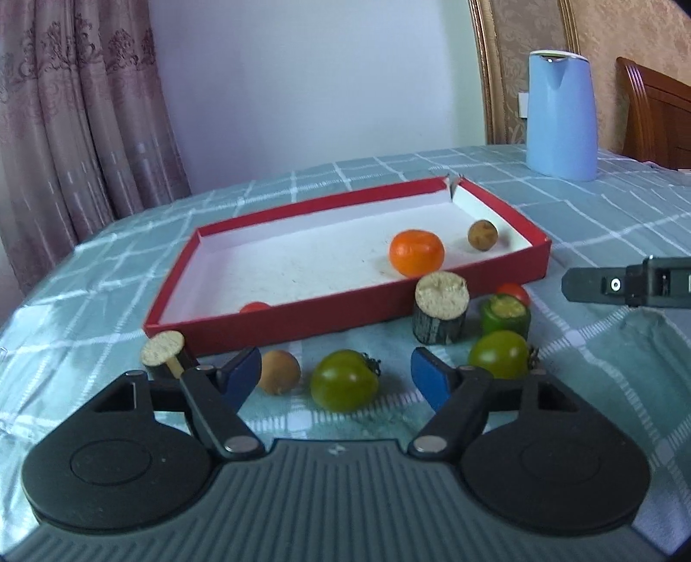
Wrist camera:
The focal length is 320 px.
The image puts the surface at 156,140 at a depth of 1107 millimetres.
Measured from the camera, the surface at 599,379 is 134 millimetres away.
The segment joining the orange at 417,253 and the surface at 582,347 has a length of 141 millimetres.
Seen from the camera, the checked tablecloth at 605,242 lies at a depth of 252 millimetres.
The actual distance between the checked tablecloth at 605,242 and the surface at 109,330 is close to 514 millimetres.
